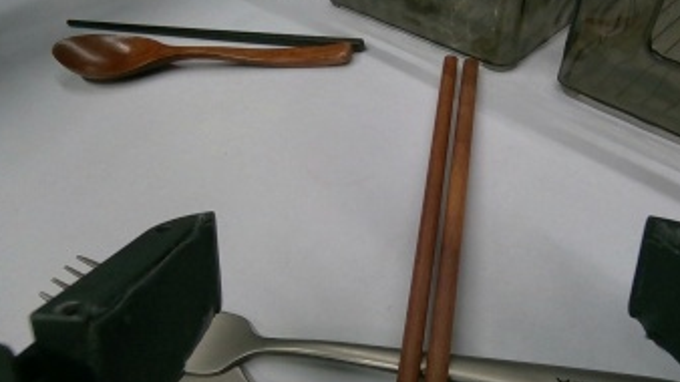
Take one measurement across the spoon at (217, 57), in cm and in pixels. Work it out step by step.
Actual size ≈ 17.7 cm
Edges: (55, 57), (349, 57)
Size in the image = 349 − 55 = 294 px
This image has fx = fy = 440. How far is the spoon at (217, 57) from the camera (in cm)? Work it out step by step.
Distance from the camera = focal length × actual size ÷ size in the image = 440 × 17.7 ÷ 294 = 26.5 cm
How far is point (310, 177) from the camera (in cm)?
19.2
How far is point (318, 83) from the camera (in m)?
0.239
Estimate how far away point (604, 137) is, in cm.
18.8
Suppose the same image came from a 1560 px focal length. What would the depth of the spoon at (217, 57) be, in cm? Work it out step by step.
Distance from the camera = focal length × actual size ÷ size in the image = 1560 × 17.7 ÷ 294 = 93.9 cm
